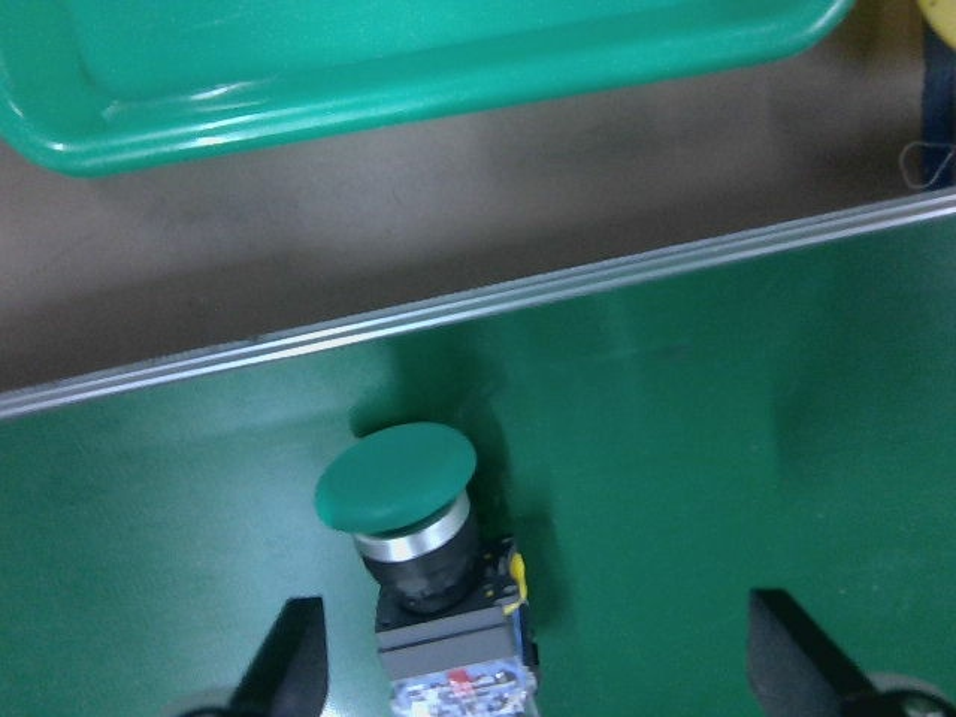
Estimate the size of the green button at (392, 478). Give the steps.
Actual size ~ 4.0 cm
Endpoints: (317, 511), (471, 445)
Size in the image = sqrt((471 - 317)**2 + (511 - 445)**2) = 168 px
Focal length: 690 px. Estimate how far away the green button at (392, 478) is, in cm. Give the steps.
Distance from the camera = focal length * actual size / size in the image = 690 * 4.0 / 168 = 16.4 cm
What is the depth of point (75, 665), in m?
0.20
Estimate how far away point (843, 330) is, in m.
0.17
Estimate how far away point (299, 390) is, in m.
0.17
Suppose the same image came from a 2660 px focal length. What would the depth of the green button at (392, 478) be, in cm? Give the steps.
Distance from the camera = focal length * actual size / size in the image = 2660 * 4.0 / 168 = 63.3 cm
